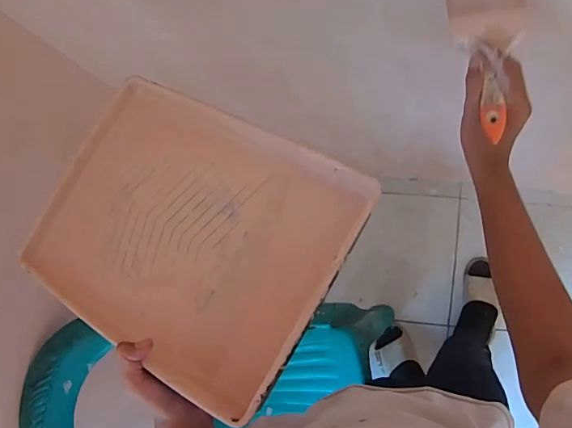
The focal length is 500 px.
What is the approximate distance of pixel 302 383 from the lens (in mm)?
1041

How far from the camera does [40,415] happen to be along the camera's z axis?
2.635 feet

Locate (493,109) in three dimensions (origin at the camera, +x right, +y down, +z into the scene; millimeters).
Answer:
(222, -113, 495)

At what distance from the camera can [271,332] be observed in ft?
1.716

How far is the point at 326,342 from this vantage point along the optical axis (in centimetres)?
106.4

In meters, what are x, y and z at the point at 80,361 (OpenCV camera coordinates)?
(-0.404, 0.286, 0.887)

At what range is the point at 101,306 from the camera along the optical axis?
0.531 m

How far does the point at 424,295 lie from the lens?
4.738 feet

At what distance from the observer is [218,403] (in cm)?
51.1

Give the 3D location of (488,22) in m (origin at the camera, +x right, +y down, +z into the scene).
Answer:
(0.236, -0.226, 0.521)

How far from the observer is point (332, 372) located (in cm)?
104.6

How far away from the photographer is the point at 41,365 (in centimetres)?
82.9
